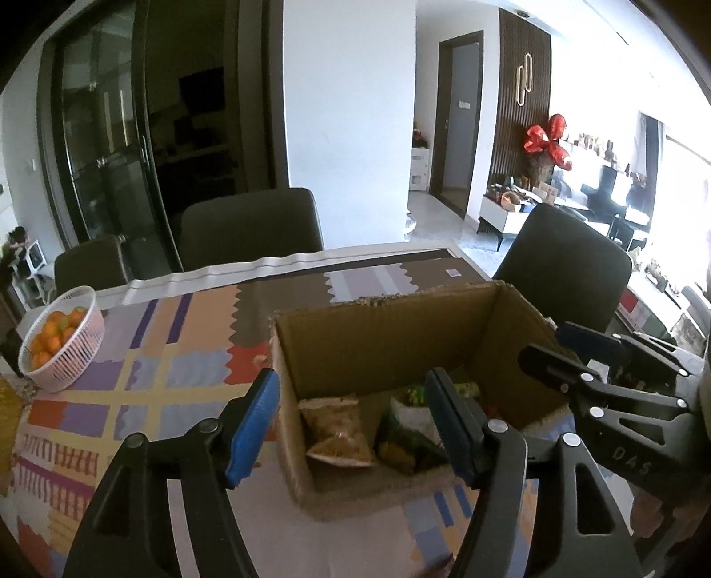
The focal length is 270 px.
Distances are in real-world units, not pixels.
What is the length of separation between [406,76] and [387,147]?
0.384m

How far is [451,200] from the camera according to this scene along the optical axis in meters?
3.045

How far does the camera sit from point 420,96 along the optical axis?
281.8 centimetres

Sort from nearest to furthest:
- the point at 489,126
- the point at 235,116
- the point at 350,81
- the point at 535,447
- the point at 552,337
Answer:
the point at 535,447, the point at 552,337, the point at 350,81, the point at 235,116, the point at 489,126

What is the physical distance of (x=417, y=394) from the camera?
28.8 centimetres

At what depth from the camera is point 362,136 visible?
3.575ft

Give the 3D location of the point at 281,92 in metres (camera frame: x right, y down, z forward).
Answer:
(-0.301, -0.888, 0.879)

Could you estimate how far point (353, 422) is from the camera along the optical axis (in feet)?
0.824

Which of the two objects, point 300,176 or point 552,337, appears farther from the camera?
point 300,176

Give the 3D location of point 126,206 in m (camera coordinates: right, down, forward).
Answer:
(-1.295, -0.552, 1.090)

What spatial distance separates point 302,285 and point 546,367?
0.431 meters

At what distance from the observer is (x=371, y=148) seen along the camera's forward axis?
3.727 feet

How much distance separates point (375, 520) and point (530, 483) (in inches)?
7.11

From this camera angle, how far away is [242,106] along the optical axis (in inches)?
40.56

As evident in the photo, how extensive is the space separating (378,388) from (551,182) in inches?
116.51

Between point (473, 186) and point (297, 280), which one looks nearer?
point (297, 280)

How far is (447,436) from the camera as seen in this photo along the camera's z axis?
0.084 metres

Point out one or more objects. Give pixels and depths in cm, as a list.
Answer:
- table (200, 371): 33.8 cm
- open cardboard box (378, 347): 26.0 cm
- orange-brown packet (338, 427): 23.6 cm
